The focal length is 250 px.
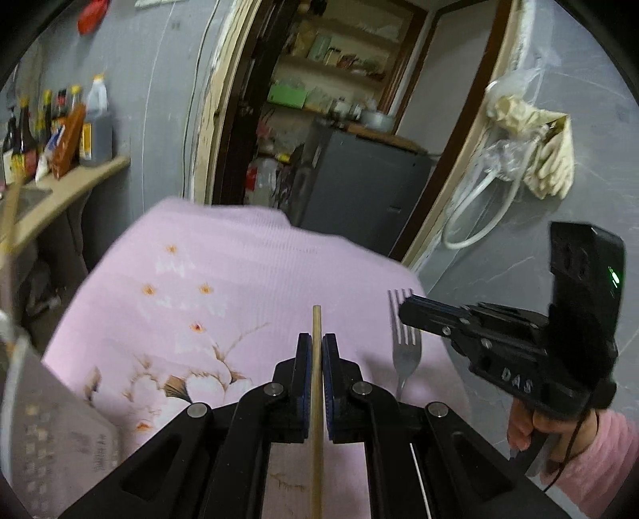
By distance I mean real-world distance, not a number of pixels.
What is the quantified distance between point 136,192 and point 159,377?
0.63 meters

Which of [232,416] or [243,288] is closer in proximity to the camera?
[232,416]

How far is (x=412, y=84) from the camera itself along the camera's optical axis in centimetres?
114.6

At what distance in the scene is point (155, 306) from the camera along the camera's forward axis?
21.3 centimetres

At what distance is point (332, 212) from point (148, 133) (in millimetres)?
778

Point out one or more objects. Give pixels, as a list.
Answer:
- metal fork (405, 351)
- wooden chopstick (316, 399)

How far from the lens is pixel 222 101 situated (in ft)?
1.49

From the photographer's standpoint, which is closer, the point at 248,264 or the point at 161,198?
the point at 248,264

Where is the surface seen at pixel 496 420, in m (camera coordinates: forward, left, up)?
(0.432, -0.474, -0.374)

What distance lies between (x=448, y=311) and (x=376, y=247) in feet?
3.50

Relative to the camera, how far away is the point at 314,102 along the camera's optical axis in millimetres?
1426

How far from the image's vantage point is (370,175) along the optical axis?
92.9 cm

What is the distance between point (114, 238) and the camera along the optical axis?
615 millimetres

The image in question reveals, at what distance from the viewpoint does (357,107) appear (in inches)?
50.70

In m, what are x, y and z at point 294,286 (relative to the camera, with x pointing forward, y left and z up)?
(0.296, 0.025, -0.009)

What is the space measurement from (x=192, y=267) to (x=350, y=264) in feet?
0.72

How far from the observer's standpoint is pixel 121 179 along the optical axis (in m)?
0.50

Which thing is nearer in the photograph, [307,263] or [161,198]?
[307,263]
